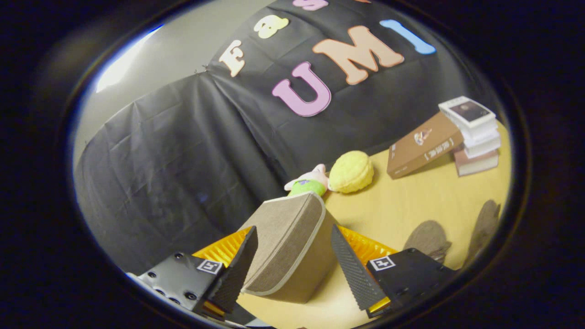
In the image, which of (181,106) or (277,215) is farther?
(181,106)

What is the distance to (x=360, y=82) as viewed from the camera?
20.97 inches

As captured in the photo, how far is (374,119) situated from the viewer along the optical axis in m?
0.619

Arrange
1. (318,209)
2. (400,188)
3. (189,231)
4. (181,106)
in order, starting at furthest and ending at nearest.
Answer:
(181,106) → (189,231) → (400,188) → (318,209)

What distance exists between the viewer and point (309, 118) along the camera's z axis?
2.566 feet

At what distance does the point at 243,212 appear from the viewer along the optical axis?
2.780 feet

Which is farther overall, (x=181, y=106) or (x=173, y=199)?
(x=181, y=106)

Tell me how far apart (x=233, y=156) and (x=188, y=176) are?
33.3 cm

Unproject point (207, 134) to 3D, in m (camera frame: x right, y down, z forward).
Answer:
(-0.576, -0.266, 0.825)

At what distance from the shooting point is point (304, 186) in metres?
0.559

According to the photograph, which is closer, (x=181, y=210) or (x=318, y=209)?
(x=318, y=209)

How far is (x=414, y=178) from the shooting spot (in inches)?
13.18

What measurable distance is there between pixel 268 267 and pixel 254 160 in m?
0.829

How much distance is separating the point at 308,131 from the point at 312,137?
0.142 feet

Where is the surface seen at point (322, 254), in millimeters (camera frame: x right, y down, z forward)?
(55, 203, 265)

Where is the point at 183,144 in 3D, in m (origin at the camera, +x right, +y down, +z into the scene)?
(-0.700, -0.187, 0.726)

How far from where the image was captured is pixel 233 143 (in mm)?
912

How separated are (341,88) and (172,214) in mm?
1167

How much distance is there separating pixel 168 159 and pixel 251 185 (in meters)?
0.580

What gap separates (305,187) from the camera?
556 mm

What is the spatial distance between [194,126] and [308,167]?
833mm

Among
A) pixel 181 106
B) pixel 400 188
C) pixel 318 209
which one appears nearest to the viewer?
pixel 318 209

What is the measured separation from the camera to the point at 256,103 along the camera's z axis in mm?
875
